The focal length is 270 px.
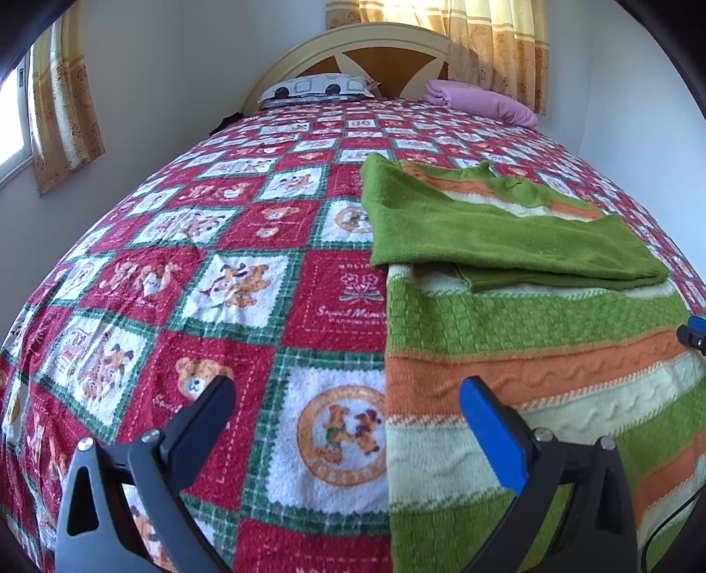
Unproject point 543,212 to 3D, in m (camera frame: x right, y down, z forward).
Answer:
(0.249, -0.111, 0.258)

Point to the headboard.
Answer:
(353, 48)

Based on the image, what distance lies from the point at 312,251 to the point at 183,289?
110 millimetres

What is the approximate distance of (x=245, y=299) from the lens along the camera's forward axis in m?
0.179

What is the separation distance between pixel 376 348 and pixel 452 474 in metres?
0.080

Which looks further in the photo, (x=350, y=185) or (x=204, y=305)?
(x=350, y=185)

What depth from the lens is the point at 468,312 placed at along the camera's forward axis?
0.509 ft

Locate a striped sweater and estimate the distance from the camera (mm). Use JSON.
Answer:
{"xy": [529, 352], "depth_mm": 133}

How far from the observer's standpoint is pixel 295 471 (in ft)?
0.338

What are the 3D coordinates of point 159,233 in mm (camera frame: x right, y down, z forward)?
(-221, -80, 261)

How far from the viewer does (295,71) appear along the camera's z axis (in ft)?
3.950

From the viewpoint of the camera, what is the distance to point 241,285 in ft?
0.621

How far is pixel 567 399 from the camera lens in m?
0.108

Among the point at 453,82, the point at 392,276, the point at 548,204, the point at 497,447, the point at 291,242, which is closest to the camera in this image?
the point at 497,447

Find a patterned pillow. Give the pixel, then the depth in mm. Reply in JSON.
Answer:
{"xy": [318, 86], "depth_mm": 1043}

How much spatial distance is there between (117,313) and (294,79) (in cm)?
148.0

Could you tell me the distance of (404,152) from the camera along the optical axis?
1.273 ft

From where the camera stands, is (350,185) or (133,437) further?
(350,185)

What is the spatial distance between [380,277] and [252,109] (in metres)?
1.826

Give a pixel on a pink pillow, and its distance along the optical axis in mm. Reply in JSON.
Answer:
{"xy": [480, 99], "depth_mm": 889}

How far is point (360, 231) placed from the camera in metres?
0.234
